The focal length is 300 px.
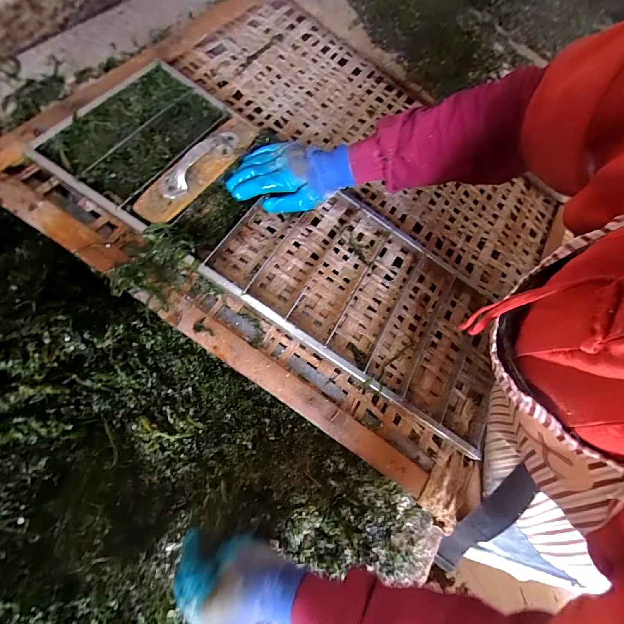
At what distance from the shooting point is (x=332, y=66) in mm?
585

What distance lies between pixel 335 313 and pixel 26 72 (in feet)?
1.887

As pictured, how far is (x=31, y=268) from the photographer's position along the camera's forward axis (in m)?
0.404

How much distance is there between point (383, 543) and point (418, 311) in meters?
0.326

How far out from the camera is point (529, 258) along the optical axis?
0.581 meters

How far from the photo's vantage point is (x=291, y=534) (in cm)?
38.5

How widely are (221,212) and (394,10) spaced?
1.779ft

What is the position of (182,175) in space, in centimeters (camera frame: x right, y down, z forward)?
(-17.1, -18.0, 40.2)

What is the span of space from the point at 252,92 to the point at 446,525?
0.719 meters

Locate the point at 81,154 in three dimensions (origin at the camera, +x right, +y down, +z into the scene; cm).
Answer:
(-30.5, -20.8, 40.3)

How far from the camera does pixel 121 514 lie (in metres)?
0.374

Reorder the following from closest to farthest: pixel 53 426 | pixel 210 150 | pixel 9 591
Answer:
pixel 9 591 < pixel 53 426 < pixel 210 150

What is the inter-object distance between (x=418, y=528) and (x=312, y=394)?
235 mm

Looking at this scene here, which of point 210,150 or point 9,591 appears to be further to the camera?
point 210,150

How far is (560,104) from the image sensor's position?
25.9 cm

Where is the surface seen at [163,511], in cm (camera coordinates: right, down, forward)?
(-19.4, 26.1, 39.8)

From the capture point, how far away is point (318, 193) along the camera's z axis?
444 millimetres

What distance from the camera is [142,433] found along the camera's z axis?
0.412 metres

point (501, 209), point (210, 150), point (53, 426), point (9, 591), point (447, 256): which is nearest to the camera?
point (9, 591)

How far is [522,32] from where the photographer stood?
2.545 ft

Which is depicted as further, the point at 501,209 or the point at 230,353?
the point at 501,209

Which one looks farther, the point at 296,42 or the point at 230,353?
the point at 296,42

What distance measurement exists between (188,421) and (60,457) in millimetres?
144
